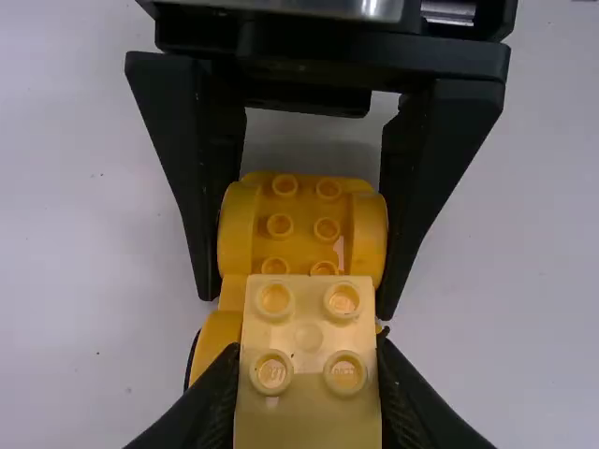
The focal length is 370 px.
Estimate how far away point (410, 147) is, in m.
0.106
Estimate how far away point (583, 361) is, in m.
0.137
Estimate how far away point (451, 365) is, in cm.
13.4
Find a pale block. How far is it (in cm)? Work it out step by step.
Pixel: (309, 314)
Opposite edges: (241, 361), (375, 361)
Span in the image = 375 - 241 = 134 px
Physical span ≈ 3.1 cm
Depth = focal length × physical span / span in the image = 370 × 3.1 / 134 = 8.6 cm
